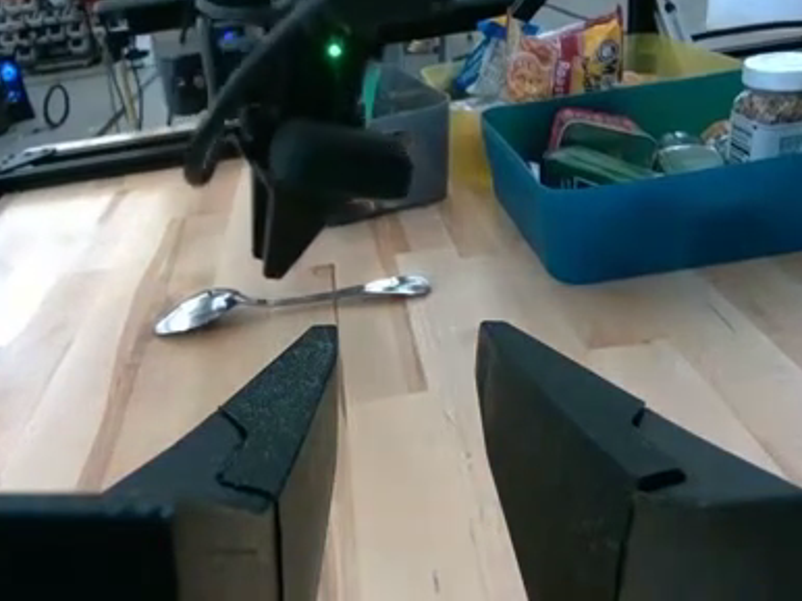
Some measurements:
Question: Along the approach vector, what's the offset from the TCP to the metal spoon (mm)? Just the number.
Answer: 305

Question: Report fingertip-to-white-capped jar range. Answer in mm. Just the number.
Answer: 394

Question: Where's the metal spoon relative to the claw, left or right?
Answer: left

